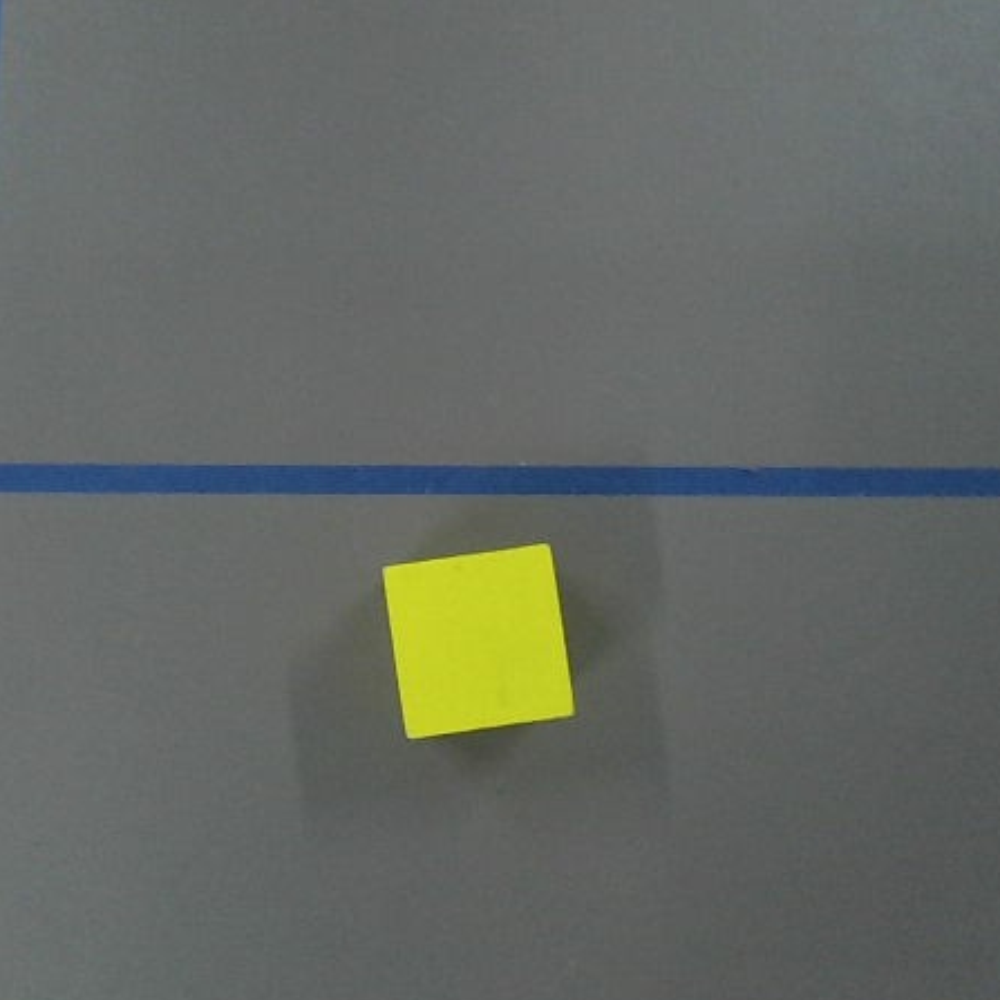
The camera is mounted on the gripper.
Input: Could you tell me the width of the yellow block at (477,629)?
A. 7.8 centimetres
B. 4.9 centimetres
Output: B.
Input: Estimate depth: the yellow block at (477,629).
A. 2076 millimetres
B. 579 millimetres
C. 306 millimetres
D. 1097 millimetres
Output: C.
